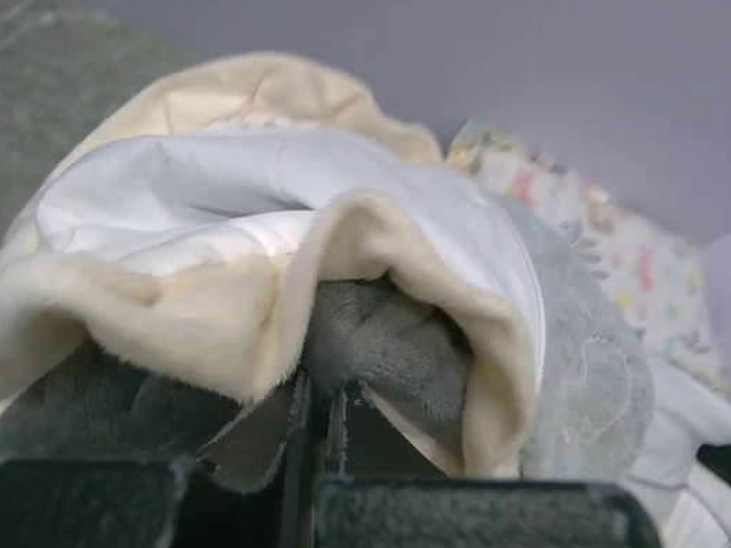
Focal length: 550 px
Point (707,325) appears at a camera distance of 87.0 centimeters.
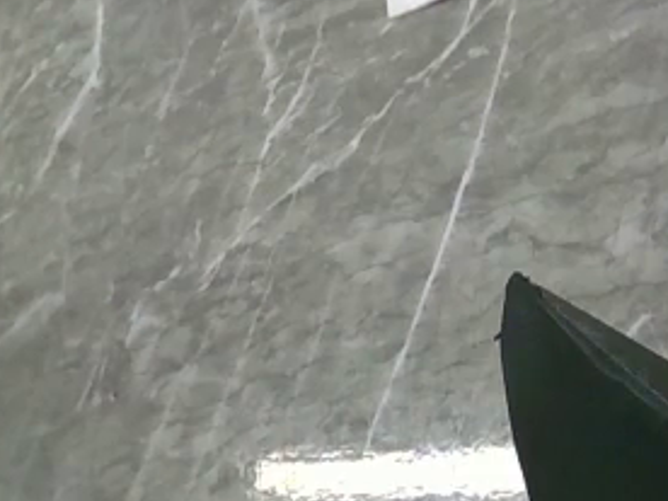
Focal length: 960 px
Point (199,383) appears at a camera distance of 42.6 centimeters.
